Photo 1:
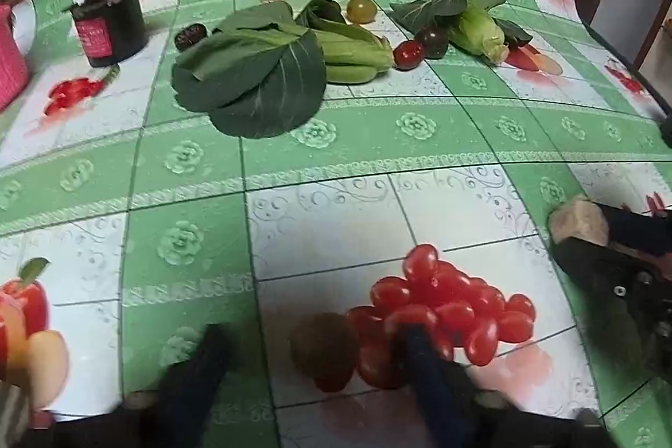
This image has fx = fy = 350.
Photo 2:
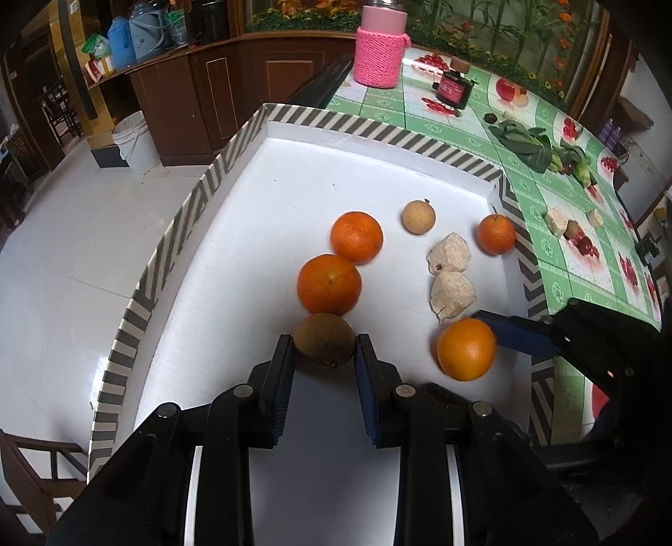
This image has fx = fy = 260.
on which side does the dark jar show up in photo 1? Left
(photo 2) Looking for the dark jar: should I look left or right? Right
